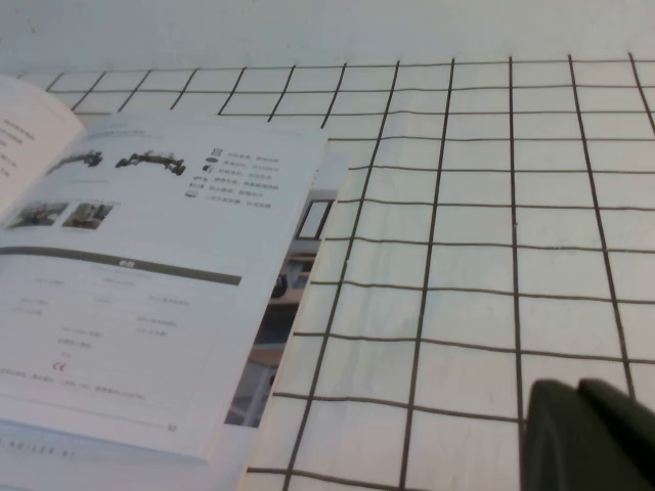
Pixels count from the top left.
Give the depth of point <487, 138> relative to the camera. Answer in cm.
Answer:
Looks like 45.5 cm.
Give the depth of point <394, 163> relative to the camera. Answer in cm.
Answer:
Looks like 44.6 cm.
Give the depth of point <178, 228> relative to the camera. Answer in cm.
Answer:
Looks like 40.0 cm.
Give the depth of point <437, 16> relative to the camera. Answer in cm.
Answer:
Looks like 53.0 cm.
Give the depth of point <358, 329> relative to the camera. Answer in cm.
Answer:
Looks like 33.8 cm.
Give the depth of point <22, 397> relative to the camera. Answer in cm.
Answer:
Looks like 30.7 cm.
